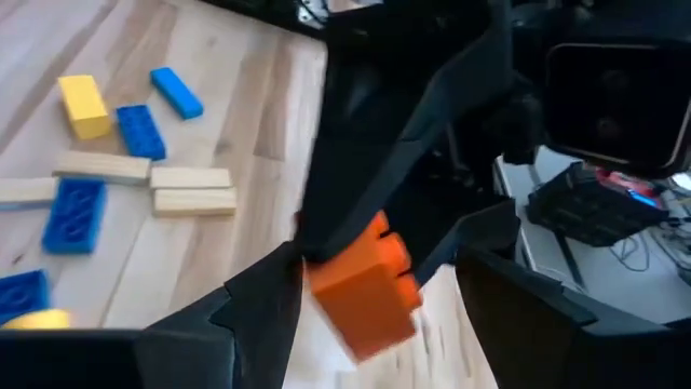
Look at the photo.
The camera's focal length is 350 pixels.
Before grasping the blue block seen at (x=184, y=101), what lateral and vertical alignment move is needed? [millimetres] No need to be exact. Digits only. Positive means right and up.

-209, 16

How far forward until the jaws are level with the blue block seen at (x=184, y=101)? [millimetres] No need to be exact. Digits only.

332

